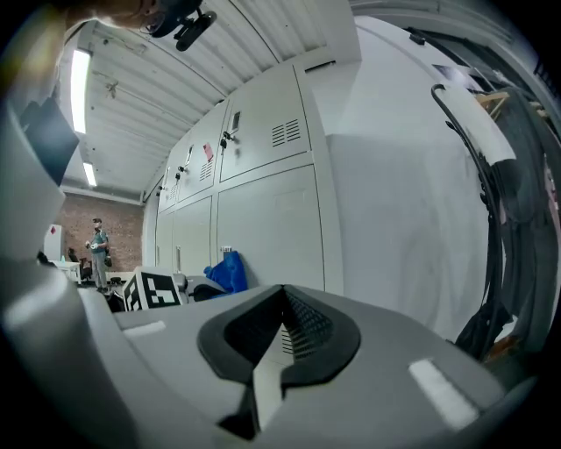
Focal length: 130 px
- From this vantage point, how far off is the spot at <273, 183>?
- 26.2 centimeters
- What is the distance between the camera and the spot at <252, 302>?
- 7.6 centimeters
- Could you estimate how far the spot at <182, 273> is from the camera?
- 38.8 centimeters
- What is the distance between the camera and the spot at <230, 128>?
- 36.4 centimeters
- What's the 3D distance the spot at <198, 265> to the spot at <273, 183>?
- 32.1 centimeters
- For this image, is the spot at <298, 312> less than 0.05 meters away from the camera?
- no
